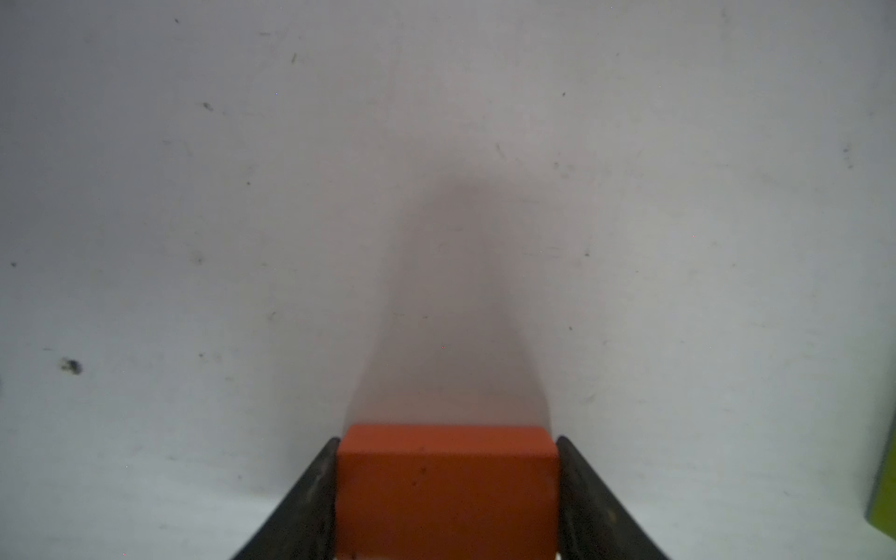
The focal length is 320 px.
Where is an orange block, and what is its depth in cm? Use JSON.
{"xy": [446, 493], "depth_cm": 8.2}
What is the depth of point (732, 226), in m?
0.095
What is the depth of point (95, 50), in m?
0.094
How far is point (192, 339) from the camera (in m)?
0.096
